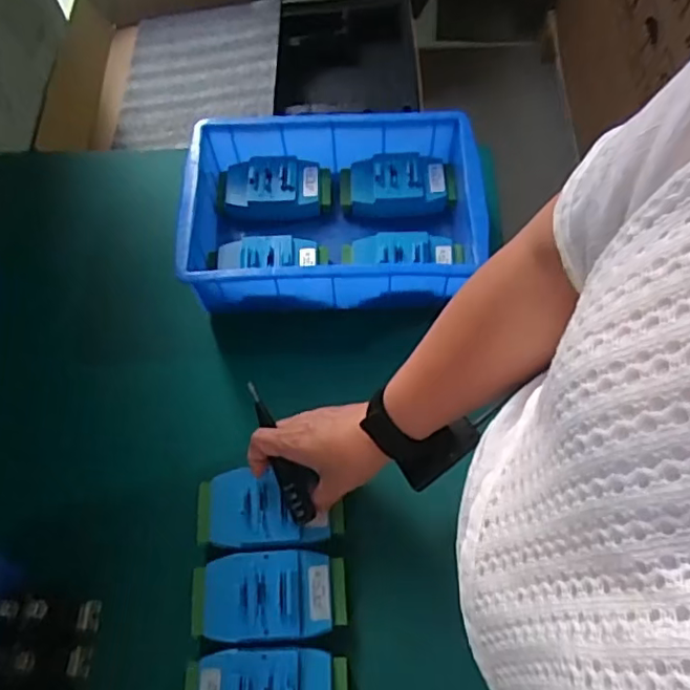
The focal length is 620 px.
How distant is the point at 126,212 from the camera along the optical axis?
71.2 cm

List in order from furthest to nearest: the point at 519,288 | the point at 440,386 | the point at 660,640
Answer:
the point at 440,386
the point at 519,288
the point at 660,640

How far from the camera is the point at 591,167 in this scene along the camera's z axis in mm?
324

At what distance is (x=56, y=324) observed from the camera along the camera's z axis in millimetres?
644

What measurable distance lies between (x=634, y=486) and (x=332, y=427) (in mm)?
298

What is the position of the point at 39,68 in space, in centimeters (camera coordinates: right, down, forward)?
(-47.1, -42.6, 96.9)

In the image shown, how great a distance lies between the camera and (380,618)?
1.814 feet

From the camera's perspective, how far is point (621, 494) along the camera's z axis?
220 millimetres

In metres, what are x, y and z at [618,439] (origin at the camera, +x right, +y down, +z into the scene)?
(0.097, 0.034, 0.221)

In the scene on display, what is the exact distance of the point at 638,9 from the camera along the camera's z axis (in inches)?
51.97

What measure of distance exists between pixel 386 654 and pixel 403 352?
283 millimetres

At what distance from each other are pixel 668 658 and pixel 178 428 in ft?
1.668

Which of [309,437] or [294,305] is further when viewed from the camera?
[294,305]

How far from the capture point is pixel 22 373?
622 mm

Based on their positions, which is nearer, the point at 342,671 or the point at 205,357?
the point at 342,671

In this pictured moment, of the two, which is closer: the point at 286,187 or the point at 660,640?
the point at 660,640

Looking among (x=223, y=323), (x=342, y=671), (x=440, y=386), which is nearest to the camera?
(x=440, y=386)

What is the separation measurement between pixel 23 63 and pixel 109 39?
29.0cm

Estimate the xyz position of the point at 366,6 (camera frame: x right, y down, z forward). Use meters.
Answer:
(0.038, -0.591, 1.094)

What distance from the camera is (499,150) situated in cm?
186.5

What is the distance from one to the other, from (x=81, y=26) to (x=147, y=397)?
33.05 inches

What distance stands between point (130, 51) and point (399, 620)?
1007mm

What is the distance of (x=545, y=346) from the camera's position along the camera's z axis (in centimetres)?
39.8
